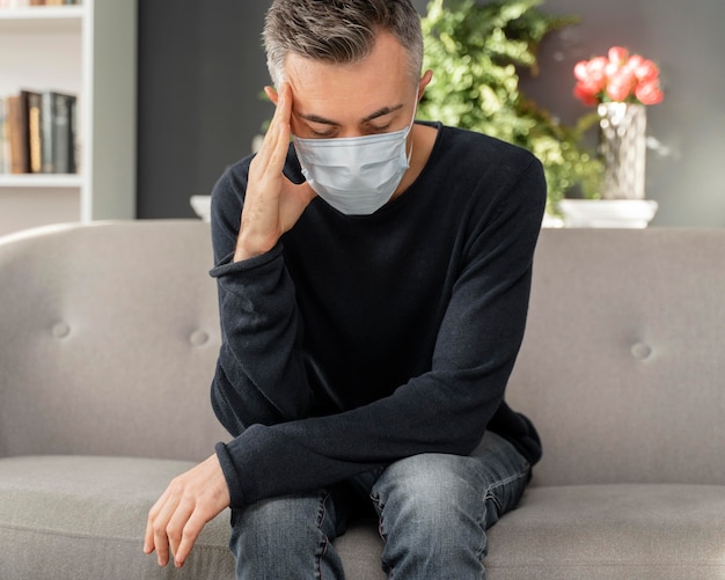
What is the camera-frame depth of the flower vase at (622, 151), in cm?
305.5
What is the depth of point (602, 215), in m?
3.03
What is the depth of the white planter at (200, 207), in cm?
317.0
